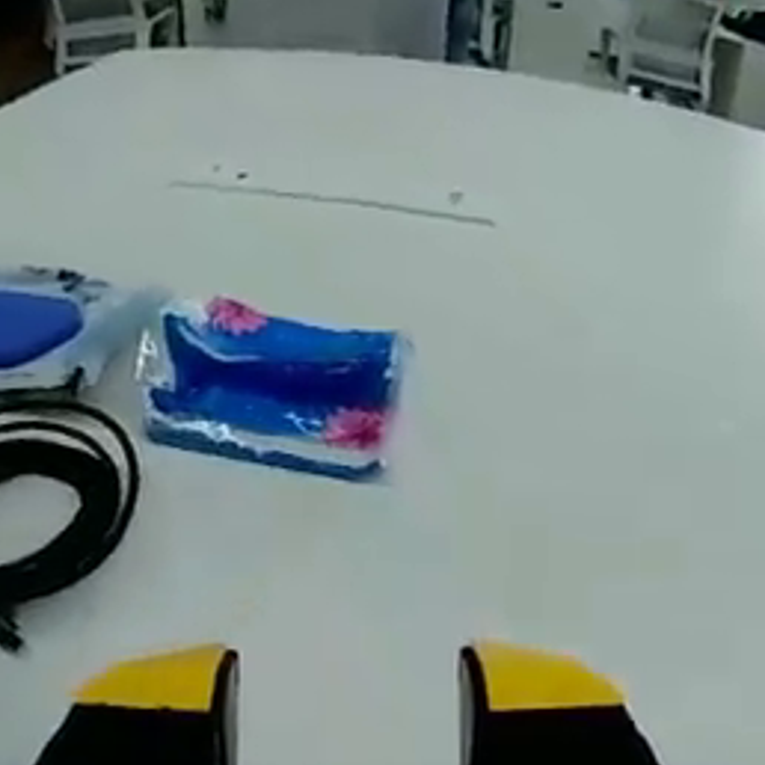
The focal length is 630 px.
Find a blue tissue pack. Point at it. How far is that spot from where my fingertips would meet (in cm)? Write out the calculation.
Where the fingertips would meet: pixel (382, 628), depth ≈ 12.8 cm
Blue tissue pack: pixel (253, 386), depth ≈ 32.4 cm
Ahead = object depth - fingertip depth = 32.4 - 12.8 = 19.6 cm
Right of the fingertips ≈ -5.1 cm
Down from the fingertips ≈ -4.8 cm
Total distance = √(ahead² + right² + down²) = √(19.6² + (-5.1)² + (-4.8)²) = 20.8 cm
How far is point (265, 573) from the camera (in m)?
0.255
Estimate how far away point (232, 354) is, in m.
0.324
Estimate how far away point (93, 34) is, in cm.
253.8
